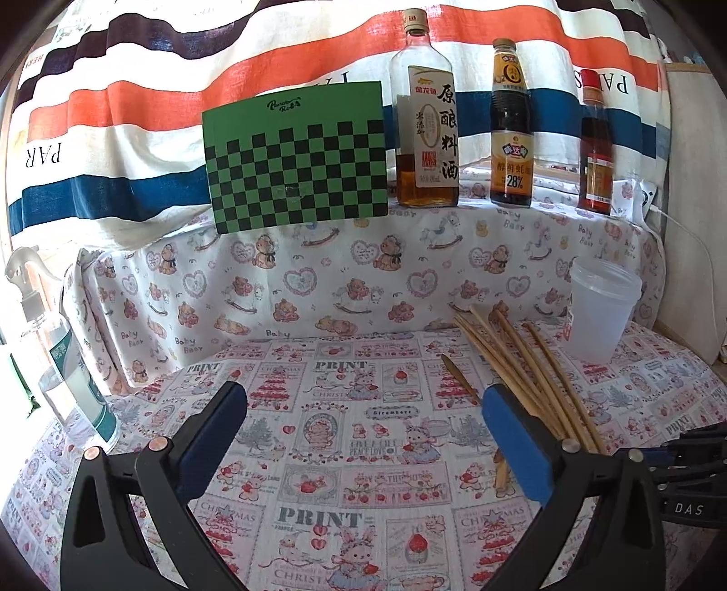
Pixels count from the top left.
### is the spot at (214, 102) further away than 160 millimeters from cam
Yes

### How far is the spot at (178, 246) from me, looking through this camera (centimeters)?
27.6 centimeters

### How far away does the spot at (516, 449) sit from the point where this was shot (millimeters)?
74 millimeters

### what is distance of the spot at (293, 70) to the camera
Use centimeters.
26.5 centimeters

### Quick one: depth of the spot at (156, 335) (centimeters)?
32.4 centimeters

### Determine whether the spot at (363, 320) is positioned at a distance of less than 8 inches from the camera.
No

